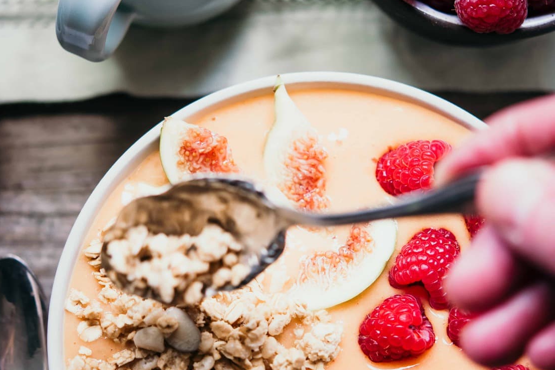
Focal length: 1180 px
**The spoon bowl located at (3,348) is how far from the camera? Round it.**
approximately 0.42 m

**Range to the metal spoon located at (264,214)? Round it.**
approximately 0.34 m

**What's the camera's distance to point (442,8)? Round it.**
approximately 0.39 m

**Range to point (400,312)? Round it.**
approximately 0.36 m

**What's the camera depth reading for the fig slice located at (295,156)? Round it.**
approximately 0.38 m

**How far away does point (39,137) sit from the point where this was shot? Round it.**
approximately 0.44 m

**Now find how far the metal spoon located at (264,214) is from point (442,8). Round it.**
approximately 0.10 m

